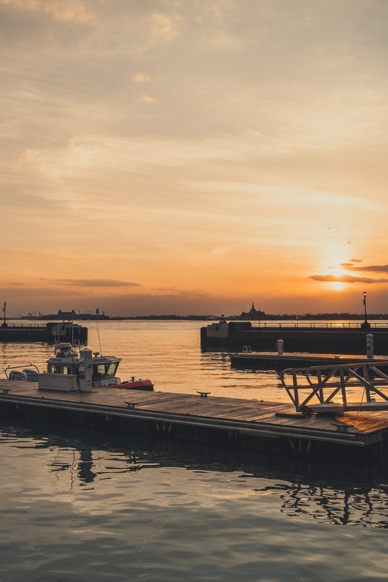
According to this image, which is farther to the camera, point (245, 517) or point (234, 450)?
point (234, 450)

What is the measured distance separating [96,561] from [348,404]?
15.0 m

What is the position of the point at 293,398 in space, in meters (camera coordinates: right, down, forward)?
(4.09, 4.49, 25.95)

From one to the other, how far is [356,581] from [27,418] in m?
23.0

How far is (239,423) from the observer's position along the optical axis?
24.8 meters

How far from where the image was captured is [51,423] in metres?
30.8

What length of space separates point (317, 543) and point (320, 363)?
40052mm

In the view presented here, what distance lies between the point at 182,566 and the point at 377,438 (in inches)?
450

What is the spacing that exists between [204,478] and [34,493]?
221 inches

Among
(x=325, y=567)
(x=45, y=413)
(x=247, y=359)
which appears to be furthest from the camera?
(x=247, y=359)

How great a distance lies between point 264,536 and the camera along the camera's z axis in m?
15.2

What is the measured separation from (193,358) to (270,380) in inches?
1128

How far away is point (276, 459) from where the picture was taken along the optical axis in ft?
76.5

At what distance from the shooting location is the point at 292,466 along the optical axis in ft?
73.1

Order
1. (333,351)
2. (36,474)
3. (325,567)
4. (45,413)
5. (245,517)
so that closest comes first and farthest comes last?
(325,567)
(245,517)
(36,474)
(45,413)
(333,351)

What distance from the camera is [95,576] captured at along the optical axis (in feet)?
41.5

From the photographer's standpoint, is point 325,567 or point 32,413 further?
point 32,413

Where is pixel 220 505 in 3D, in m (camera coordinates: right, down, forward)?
(0.72, 6.04, 17.66)

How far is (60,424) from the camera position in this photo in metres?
30.5

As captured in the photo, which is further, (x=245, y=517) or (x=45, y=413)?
(x=45, y=413)

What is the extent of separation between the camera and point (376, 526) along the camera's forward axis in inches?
638

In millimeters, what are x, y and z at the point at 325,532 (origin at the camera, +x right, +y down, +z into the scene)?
(3211, 5931, 15588)

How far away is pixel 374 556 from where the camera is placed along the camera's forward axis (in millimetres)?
14092
